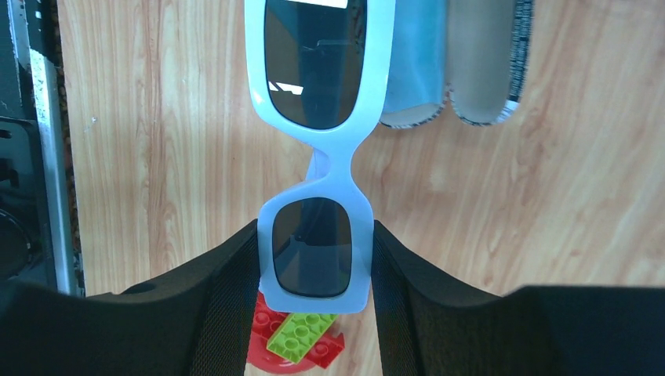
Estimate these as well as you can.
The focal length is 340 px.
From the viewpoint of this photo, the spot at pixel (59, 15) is 0.232 meters away.
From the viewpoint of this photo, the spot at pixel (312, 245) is 0.132 meters away.
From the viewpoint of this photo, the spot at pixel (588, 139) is 0.276 meters away.
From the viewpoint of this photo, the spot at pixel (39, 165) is 0.264 meters away.
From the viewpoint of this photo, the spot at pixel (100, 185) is 0.272 meters away.
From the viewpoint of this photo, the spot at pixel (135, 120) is 0.257 meters away.
